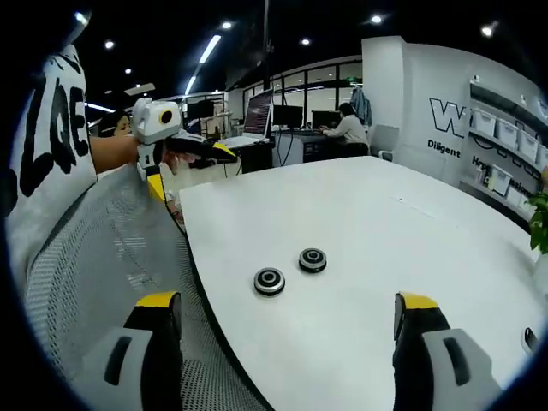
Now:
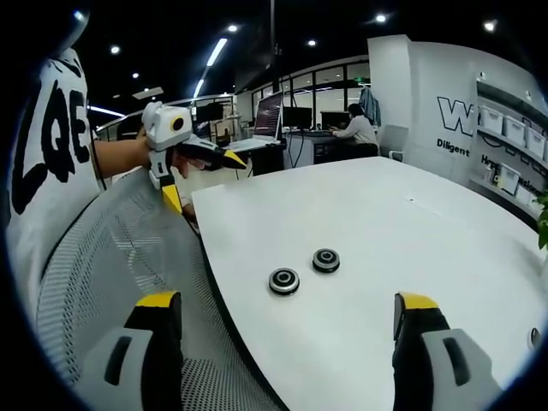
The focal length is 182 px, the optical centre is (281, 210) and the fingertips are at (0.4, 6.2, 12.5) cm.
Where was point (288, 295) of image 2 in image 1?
[273, 295]
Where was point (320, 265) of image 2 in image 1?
[306, 264]
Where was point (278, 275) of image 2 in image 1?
[263, 275]
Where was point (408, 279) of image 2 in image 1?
[399, 278]
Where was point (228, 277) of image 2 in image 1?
[214, 276]
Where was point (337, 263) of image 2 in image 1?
[324, 263]
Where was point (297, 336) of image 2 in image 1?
[283, 337]
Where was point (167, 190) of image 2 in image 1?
[152, 180]
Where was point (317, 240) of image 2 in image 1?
[304, 239]
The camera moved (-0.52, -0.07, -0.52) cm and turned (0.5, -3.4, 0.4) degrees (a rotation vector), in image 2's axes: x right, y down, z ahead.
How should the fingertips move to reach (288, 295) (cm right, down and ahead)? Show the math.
Match in image 1: (273, 295)
Lens distortion: small
With the camera's turn undone = (273, 295) rotated by (-0.5, 3.4, -0.4) degrees = (284, 297)
Shift in x = 284 − 288 = -4 px, too small to triangulate
Depth ≈ 23.5 cm
Right of the camera ≈ 0.9 cm
Down from the camera ≈ 11.8 cm
From the fingertips = (right, down, depth) − fingertips = (0.9, 11.8, 23.5) − (0.4, 6.2, 12.5) = (0.5, 5.6, 11.0) cm
Between the fingers? no
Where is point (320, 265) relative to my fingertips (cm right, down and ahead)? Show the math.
Match in image 1: (306, 264)
Lens distortion: small
With the camera's turn undone = (306, 264) rotated by (-0.5, 3.4, -0.4) degrees = (318, 266)
Shift in x = 318 − 320 = -2 px, too small to triangulate
Depth ≈ 26.4 cm
Right of the camera ≈ 5.9 cm
Down from the camera ≈ 8.3 cm
From the fingertips = (right, down, depth) − fingertips = (5.9, 8.3, 26.4) − (0.4, 6.2, 12.5) = (5.5, 2.1, 13.9) cm
Between the fingers? no
